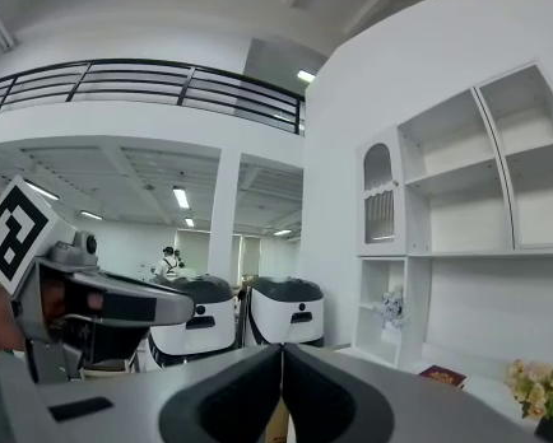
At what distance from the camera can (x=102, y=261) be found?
531.3 centimetres

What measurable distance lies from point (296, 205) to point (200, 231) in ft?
10.865

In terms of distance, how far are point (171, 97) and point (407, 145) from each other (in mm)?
2678

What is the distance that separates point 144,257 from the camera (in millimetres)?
5831

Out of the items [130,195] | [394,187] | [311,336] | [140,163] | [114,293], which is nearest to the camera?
[114,293]

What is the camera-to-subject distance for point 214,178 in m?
3.378

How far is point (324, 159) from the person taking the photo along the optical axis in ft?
6.393

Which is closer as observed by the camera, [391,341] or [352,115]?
[391,341]

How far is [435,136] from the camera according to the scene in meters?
0.816

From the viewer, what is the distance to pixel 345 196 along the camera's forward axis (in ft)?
5.049

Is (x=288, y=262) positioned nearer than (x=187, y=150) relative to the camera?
No

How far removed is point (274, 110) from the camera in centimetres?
267.2

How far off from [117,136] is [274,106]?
6.721 feet

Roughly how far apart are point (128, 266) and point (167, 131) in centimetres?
592.2

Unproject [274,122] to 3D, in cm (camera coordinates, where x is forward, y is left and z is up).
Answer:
(271.4, 3.2, 144.2)

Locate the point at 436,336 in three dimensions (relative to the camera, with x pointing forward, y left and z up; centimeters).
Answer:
(66.0, -78.0, -53.2)

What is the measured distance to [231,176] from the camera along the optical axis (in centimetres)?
204.8

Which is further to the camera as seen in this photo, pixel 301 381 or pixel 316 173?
pixel 316 173

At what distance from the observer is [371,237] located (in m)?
0.909

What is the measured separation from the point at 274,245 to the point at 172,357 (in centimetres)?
491.7

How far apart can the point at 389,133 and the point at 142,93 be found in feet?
9.254

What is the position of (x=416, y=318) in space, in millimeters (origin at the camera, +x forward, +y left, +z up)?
(684, -637, -424)

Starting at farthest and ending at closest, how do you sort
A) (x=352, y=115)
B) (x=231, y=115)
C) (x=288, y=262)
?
(x=288, y=262)
(x=231, y=115)
(x=352, y=115)
